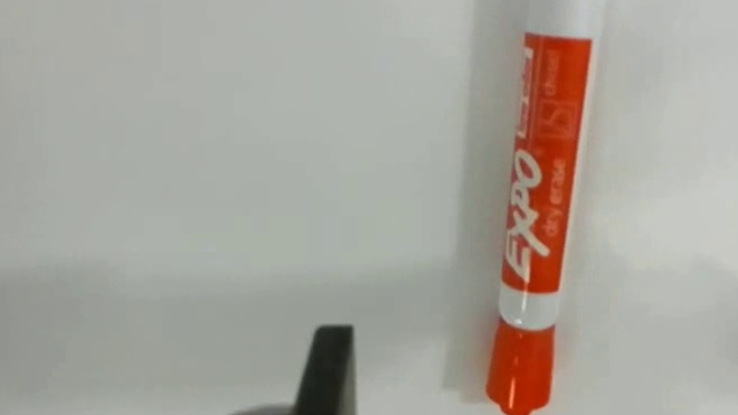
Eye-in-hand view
Input: From this vantage point, how far off is the red marker at 547,161 (m)?
Output: 0.194 m.
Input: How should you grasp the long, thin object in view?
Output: Close your fingers across its narrow barrel near the middle, gently enough that it doesn't roll or slip.
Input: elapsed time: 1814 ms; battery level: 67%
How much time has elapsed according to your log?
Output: 1814 ms
Input: What's the camera depth reading for the surface at 520,93 (m)?
Output: Maybe 0.199 m.
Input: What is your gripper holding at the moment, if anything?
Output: Nothing visible
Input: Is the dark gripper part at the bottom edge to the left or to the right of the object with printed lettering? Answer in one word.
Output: Left
Input: How much distance separates the camera from the surface at 75,84 (m)?
Output: The depth is 0.215 m.
